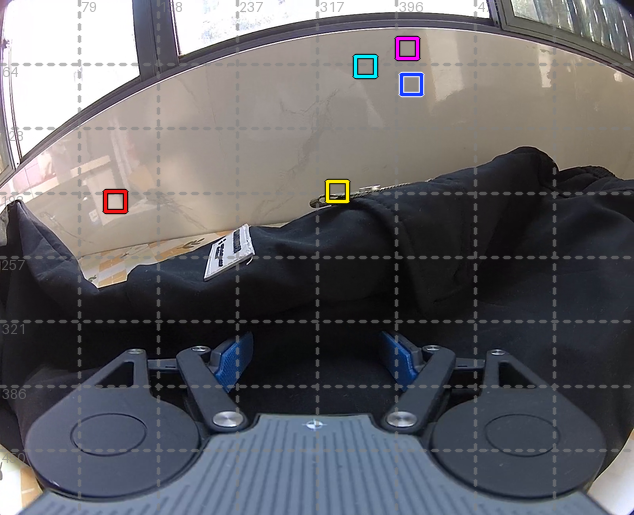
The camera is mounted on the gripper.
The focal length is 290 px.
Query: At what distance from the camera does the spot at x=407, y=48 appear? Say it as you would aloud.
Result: three hundred eleven millimetres
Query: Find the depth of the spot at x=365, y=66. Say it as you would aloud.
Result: three hundred thirty-two millimetres
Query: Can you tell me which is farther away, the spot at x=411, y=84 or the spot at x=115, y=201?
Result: the spot at x=115, y=201
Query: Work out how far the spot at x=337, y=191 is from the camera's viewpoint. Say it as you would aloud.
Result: four hundred twenty-nine millimetres
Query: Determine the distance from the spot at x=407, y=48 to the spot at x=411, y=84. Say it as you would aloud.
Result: fifty-three millimetres
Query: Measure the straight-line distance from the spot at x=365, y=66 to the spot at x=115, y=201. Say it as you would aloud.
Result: four hundred ninety-one millimetres
